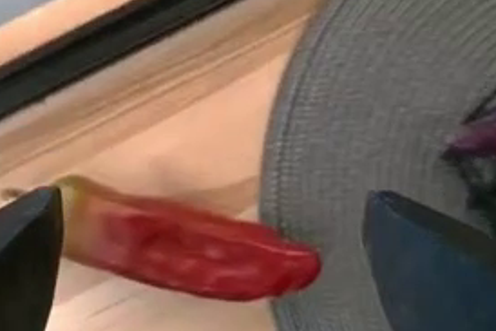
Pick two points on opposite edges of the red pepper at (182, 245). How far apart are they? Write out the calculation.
Physical size ≈ 3.8 cm
Edges: (172, 289), (193, 205)
Apparent size = √((193 − 172)² + (289 − 205)²) = 87 px
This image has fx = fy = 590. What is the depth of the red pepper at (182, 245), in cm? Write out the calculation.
Depth = focal length × physical size ÷ apparent size = 590 × 3.8 ÷ 87 = 25.8 cm
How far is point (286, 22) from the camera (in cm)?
30.0
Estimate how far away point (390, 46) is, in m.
0.293
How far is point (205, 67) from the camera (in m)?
0.298
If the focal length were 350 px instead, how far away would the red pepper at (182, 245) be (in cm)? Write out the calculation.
Depth = focal length × physical size ÷ apparent size = 350 × 3.8 ÷ 87 = 15.3 cm
